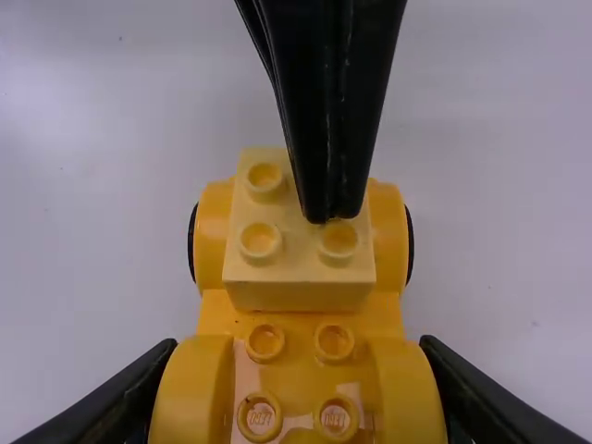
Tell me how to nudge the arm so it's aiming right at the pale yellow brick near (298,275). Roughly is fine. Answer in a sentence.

You'd go 0.00 metres left and 0.03 metres up.

